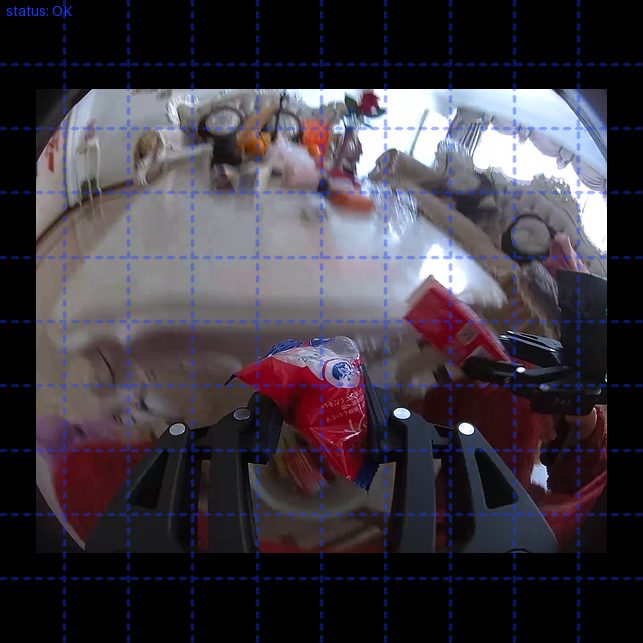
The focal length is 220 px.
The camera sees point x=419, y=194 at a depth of 108.8 centimetres.
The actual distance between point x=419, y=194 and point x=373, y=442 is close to 144.4 centimetres.
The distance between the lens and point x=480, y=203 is 105.8 centimetres.
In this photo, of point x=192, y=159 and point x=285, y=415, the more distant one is point x=192, y=159.
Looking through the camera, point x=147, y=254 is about 19.1 centimetres away.
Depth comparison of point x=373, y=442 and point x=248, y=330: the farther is point x=248, y=330.
